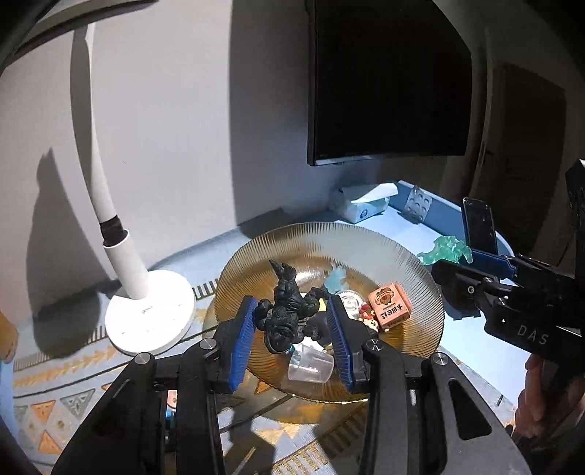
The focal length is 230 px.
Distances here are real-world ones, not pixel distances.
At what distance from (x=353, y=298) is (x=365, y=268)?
73mm

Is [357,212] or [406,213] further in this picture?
[406,213]

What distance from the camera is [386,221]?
0.507 m

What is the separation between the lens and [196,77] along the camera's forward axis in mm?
240

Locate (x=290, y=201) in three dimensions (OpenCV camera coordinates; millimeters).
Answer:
(1, -90, 466)

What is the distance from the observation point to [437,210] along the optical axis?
454 millimetres

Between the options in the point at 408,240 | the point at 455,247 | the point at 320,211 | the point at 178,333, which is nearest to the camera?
the point at 455,247

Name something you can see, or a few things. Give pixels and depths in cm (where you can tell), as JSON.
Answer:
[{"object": "orange box", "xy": [387, 307], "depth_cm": 26.1}, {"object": "white desk lamp", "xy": [146, 314], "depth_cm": 25.8}, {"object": "clear cup", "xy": [311, 367]}, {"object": "amber ribbed glass bowl", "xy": [318, 238]}]

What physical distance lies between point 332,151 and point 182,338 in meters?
0.346

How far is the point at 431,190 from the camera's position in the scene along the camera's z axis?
93.0cm

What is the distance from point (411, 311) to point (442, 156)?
991mm

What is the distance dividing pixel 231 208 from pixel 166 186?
5.01 inches

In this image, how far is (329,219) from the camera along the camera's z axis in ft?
1.660

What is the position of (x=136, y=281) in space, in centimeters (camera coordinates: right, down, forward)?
(-21.9, 5.3, 26.4)

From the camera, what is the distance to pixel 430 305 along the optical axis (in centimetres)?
22.9

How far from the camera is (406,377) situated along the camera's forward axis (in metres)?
0.061

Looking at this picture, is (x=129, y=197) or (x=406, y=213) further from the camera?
(x=406, y=213)

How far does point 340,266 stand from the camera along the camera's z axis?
0.367 meters
